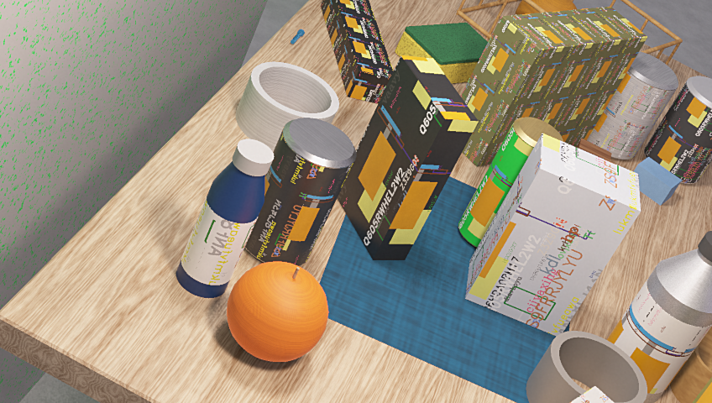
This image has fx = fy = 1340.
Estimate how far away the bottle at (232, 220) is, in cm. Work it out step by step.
Actual span ~ 4.4 cm
Edge pixels: (201, 207), (252, 229)
Span in the image = sqrt((252 - 201)**2 + (229 - 207)**2) = 56 px
Depth = focal length * actual span / span in the image = 1340 * 4.4 / 56 = 105.3 cm
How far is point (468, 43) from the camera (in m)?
1.575
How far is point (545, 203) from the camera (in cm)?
116.9
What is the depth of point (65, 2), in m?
1.191
